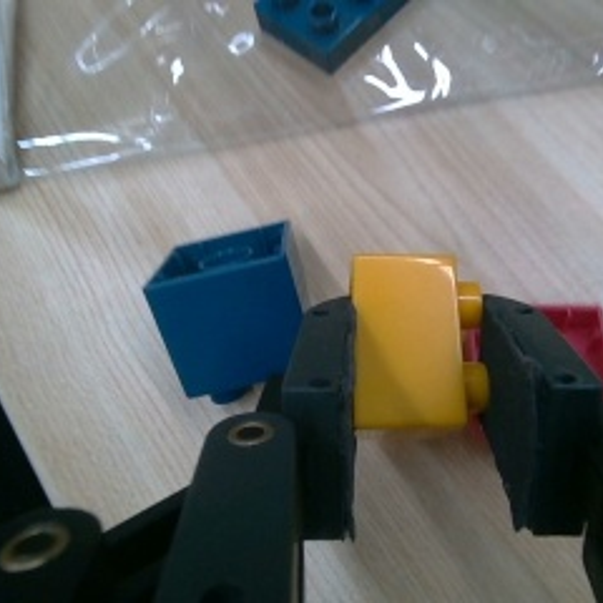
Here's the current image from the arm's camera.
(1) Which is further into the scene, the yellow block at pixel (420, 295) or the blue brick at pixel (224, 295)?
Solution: The blue brick is more distant.
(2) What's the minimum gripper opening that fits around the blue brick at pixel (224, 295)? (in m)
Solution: Around 0.031 m, I'd say.
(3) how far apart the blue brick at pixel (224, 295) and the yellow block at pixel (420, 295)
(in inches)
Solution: Somewhere around 1.8 in.
